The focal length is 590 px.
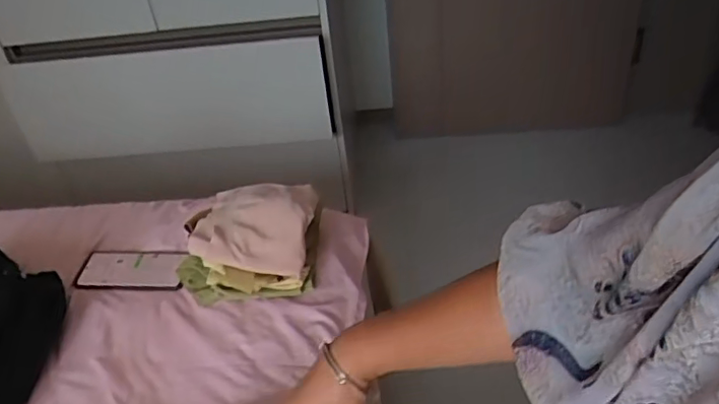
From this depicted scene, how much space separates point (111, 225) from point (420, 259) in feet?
4.06

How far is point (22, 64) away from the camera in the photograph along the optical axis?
1399mm

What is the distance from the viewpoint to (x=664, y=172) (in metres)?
1.93

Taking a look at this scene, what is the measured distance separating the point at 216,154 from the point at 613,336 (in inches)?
49.22

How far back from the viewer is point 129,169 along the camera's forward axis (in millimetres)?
1582

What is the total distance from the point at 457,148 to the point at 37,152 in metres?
1.29

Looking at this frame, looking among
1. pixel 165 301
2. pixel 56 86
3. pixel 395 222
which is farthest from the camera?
pixel 395 222

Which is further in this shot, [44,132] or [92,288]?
[44,132]

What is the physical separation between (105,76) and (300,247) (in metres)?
0.90

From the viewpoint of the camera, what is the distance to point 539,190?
2.05 metres

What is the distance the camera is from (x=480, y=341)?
1.563 feet

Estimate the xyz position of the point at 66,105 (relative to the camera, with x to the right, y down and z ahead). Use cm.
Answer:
(-73.5, -24.3, 147.1)

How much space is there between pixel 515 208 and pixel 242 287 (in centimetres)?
146.6

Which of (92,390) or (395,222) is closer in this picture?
(92,390)

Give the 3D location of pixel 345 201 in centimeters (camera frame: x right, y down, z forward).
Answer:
(-4.2, -0.2, 181.1)

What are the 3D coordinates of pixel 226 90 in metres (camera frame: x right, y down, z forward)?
(-0.349, -0.293, 1.545)

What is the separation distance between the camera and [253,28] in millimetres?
1362

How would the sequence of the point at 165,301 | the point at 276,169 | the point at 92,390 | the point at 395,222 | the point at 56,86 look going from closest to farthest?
the point at 92,390
the point at 165,301
the point at 56,86
the point at 276,169
the point at 395,222

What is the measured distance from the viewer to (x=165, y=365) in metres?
0.75

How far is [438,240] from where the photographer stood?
2.06m

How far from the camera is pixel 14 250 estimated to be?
939mm

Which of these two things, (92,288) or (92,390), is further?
(92,288)

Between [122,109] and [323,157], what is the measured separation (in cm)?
53.9
